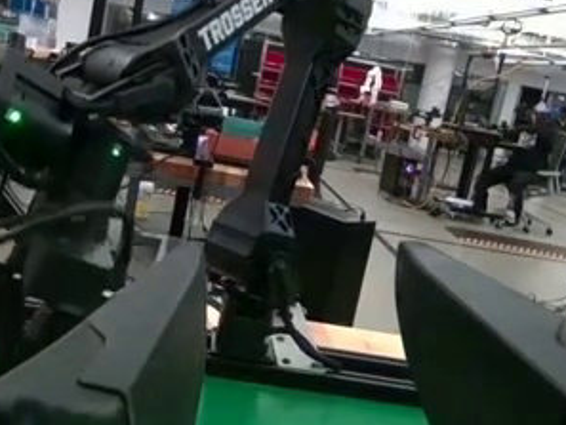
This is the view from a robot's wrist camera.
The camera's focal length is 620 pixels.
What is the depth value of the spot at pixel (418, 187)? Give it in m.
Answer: Looks like 5.39 m.
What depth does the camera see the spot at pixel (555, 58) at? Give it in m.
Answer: The camera is 5.24 m from the spot at pixel (555, 58).
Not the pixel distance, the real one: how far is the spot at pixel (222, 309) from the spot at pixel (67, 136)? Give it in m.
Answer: They're about 0.29 m apart.
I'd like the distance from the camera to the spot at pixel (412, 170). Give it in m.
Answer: Close to 5.45 m.
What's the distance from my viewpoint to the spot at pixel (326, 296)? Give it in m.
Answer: About 2.54 m.
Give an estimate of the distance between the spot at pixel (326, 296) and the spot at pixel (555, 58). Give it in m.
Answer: Roughly 3.77 m in a straight line.
